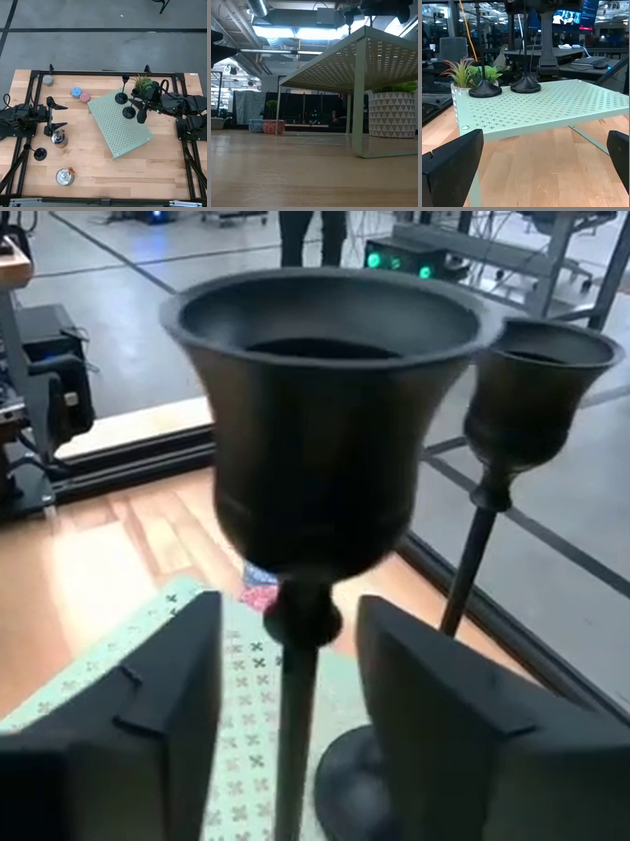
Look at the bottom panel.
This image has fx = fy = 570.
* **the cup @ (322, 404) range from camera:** 0.070 m
